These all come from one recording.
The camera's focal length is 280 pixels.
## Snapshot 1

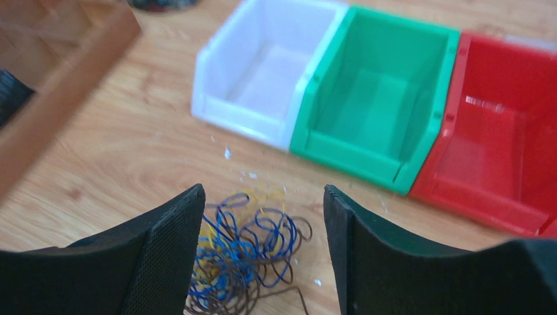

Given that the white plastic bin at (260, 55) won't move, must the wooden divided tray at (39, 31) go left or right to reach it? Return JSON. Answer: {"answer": "right"}
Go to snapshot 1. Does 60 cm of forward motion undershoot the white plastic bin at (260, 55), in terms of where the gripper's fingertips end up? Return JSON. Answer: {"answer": false}
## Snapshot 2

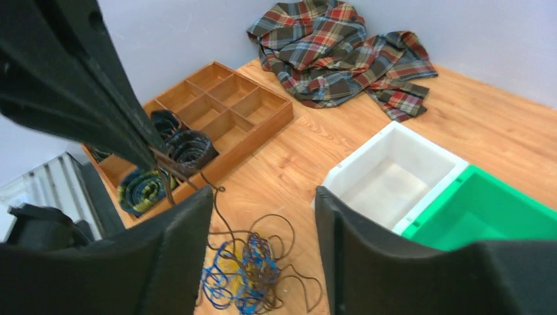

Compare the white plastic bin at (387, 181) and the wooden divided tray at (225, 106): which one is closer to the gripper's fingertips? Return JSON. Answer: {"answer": "white plastic bin"}
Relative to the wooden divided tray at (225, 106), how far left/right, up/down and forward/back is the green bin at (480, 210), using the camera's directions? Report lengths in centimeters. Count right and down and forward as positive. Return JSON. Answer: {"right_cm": 38.4, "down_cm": 17.4, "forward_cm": -17.9}
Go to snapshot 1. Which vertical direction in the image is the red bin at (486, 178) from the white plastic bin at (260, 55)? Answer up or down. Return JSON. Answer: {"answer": "down"}
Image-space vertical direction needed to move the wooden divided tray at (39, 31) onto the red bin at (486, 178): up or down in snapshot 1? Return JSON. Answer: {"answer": "down"}
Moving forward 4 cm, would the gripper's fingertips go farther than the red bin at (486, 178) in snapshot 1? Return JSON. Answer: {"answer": false}
